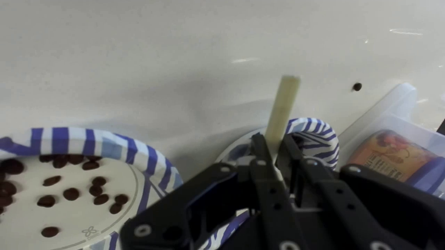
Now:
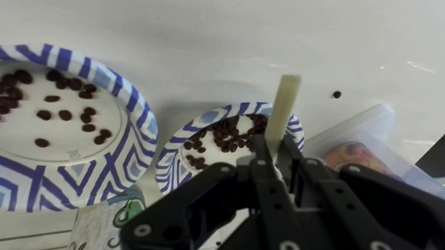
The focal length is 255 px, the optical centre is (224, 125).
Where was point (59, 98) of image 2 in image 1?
[59, 177]
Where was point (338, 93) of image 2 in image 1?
[358, 84]
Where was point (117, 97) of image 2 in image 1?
[132, 164]
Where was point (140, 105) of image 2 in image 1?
[161, 165]
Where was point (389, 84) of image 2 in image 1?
[406, 61]
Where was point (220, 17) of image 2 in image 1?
[227, 38]
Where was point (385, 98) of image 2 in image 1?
[403, 77]
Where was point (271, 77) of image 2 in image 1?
hidden
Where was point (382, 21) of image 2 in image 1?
out of view
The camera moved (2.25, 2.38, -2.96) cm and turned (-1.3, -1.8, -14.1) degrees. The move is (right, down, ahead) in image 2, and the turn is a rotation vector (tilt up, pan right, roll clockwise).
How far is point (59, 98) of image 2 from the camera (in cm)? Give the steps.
In image 1: (59, 177)
Lens distortion: small
With the camera's turn undone = (59, 177) rotated by (1.3, 1.8, 14.1) degrees = (64, 130)
Disparity in y = 130 - 98 = 32 px
Pixels from centre = 130 - 125 = 5 px
Depth = (focal length × move down - pixels from centre × move ahead) / disparity = (255 × 2.38 - 5 × (-2.96)) / 32 = (606.9 - (-14.8)) / 32 = 621.7 / 32 = 19.4 cm
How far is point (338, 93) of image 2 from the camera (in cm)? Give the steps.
In image 1: (358, 84)
Lens distortion: small
With the camera's turn undone = (358, 84) rotated by (1.3, 1.8, 14.1) degrees = (376, 113)
Disparity in x = 376 - 338 = 38 px
Pixels from centre = 376 - 224 = 152 px
Depth = (focal length × move right - pixels from centre × move ahead) / disparity = (255 × 2.25 - 152 × (-2.96)) / 38 = (573.75 - (-449.92)) / 38 = 1023.67 / 38 = 26.9 cm
